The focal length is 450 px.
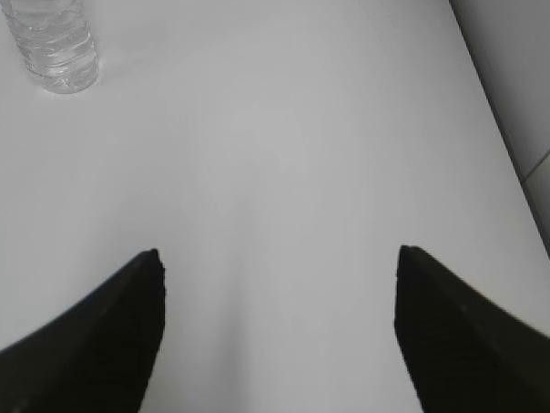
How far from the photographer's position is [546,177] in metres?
0.449

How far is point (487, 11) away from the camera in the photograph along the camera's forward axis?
1.804 feet

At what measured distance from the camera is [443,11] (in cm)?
60.3

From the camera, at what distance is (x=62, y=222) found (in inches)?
14.65

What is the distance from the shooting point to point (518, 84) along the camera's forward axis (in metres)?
0.490

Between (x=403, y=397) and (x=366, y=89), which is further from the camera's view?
(x=366, y=89)

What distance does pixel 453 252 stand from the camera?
0.402 meters

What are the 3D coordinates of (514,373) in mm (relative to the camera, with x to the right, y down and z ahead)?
(35, 24, 66)

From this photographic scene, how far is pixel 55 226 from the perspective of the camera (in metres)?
0.369

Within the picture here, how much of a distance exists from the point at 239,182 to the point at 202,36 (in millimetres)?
209

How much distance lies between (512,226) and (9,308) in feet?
1.410

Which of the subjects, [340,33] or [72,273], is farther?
[340,33]

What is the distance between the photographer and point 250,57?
506mm

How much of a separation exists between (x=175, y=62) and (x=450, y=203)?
32.4 cm

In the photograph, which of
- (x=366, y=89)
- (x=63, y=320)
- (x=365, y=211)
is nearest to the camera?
(x=63, y=320)

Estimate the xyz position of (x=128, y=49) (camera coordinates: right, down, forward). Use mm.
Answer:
(-160, -172, 489)

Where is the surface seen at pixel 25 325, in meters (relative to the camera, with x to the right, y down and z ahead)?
(-0.177, 0.084, 0.328)

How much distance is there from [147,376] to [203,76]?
0.416m

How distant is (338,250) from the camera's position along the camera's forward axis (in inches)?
15.30

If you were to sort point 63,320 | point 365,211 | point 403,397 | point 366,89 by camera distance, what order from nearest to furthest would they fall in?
point 63,320, point 403,397, point 365,211, point 366,89

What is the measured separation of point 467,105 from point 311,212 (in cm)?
24.6

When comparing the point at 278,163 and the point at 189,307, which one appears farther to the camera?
the point at 278,163

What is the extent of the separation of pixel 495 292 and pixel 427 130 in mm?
182
